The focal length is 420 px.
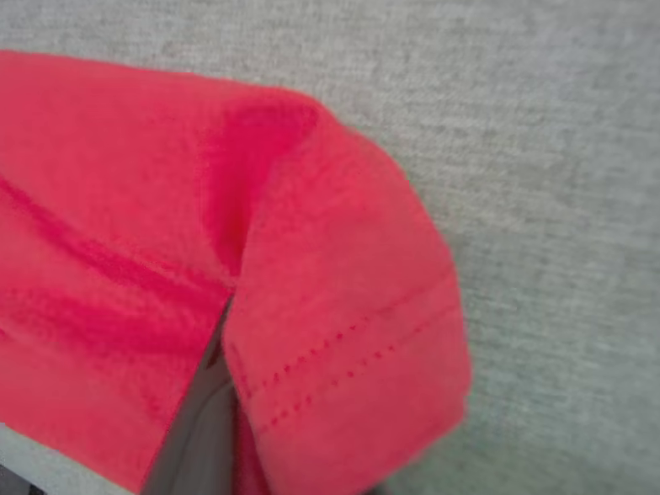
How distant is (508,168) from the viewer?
0.093 metres

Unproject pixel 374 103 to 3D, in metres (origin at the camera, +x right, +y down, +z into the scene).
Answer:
(0.009, -0.032, 0.097)

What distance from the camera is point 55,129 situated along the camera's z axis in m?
0.108

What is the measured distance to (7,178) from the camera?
0.115 metres

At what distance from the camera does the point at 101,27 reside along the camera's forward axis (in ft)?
0.358

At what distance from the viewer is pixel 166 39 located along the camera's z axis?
0.346ft

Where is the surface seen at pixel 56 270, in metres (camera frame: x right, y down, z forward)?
(-0.085, 0.007, 0.114)

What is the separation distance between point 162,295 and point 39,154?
5.8cm

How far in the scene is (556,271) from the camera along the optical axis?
93 mm

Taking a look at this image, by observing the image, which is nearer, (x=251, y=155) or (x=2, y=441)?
(x=251, y=155)

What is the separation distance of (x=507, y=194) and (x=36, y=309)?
0.442 ft

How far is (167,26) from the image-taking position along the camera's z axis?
10.5 centimetres

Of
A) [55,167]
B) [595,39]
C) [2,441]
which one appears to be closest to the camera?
[595,39]

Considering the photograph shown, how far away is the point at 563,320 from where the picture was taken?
94mm

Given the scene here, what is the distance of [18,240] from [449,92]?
130 millimetres

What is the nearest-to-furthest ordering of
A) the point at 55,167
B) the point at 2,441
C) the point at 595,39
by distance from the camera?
the point at 595,39 → the point at 55,167 → the point at 2,441

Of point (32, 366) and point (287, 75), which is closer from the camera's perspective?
point (287, 75)

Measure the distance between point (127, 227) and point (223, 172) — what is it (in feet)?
0.109

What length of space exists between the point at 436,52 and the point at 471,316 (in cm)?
5.7

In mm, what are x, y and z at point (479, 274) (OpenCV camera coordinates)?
(31, 6, 95)

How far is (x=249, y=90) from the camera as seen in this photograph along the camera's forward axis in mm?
98
